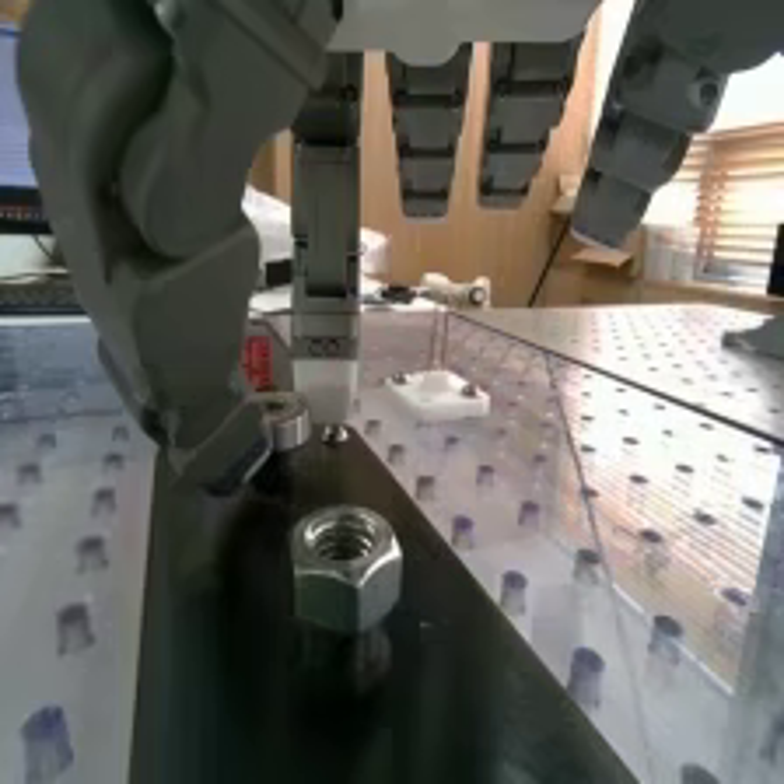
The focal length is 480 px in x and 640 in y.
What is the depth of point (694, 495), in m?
0.16
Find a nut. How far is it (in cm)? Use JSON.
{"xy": [362, 565], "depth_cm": 7.7}
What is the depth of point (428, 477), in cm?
16.6
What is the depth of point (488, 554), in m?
0.13
